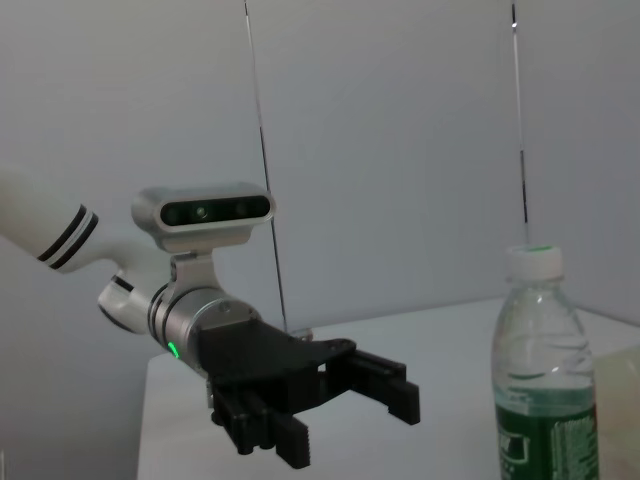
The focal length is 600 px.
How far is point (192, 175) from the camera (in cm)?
82.7
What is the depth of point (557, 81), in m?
0.843
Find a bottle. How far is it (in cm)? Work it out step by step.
Location: (544, 391)
Edges: (491, 367), (593, 361)
Apparent size = sqrt((593 - 491)^2 + (367 - 361)^2) = 102 px
True size ≈ 5.9 cm
Distance from the camera = focal length * true size / apparent size = 600 * 5.9 / 102 = 34.7 cm
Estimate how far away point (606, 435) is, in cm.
44.5
